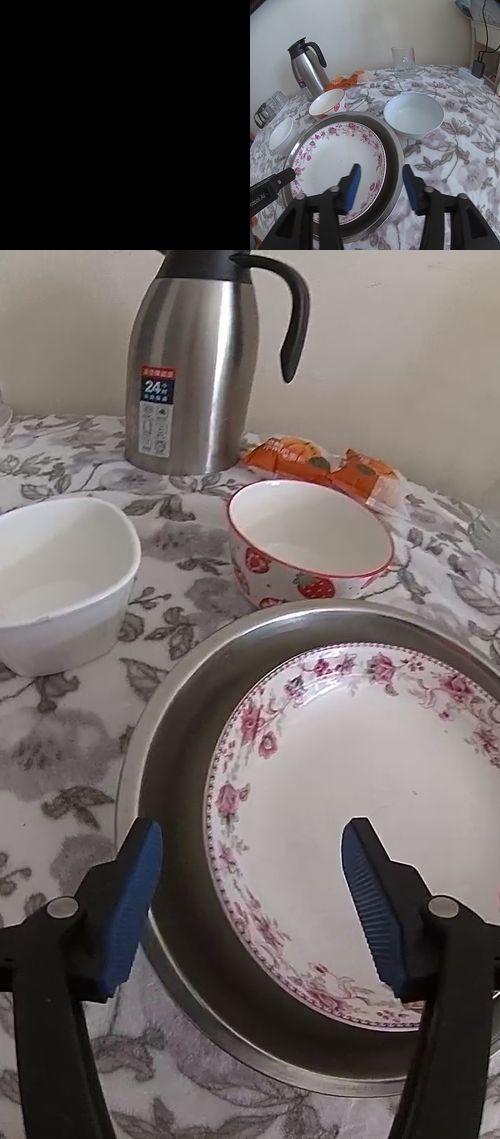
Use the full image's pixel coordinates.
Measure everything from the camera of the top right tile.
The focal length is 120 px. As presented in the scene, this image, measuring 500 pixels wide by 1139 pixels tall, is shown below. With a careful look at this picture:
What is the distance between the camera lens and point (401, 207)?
0.14 metres

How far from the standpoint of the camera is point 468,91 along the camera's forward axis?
290mm

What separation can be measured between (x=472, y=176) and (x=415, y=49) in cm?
54.8

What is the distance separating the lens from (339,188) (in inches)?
2.92

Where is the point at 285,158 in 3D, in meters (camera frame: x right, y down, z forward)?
(-0.277, 0.094, 0.275)

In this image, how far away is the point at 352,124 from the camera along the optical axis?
0.21m

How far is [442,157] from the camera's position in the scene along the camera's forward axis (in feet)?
0.61

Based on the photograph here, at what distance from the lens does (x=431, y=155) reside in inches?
7.61

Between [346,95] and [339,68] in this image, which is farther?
[339,68]

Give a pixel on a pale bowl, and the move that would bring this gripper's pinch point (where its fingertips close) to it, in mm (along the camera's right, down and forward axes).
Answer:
[414,115], offset (74, -68, 110)

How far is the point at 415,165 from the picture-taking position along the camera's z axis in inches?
7.46

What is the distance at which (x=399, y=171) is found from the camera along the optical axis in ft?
0.43

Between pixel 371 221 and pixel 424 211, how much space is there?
75 millimetres

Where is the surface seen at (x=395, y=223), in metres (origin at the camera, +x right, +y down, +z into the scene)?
(0.030, 0.147, 0.131)

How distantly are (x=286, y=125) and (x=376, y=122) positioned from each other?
0.31 metres

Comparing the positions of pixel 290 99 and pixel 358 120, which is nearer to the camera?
pixel 358 120

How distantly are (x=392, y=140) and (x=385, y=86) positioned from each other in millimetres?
254

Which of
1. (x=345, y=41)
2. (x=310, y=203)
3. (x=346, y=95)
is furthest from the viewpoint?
(x=345, y=41)
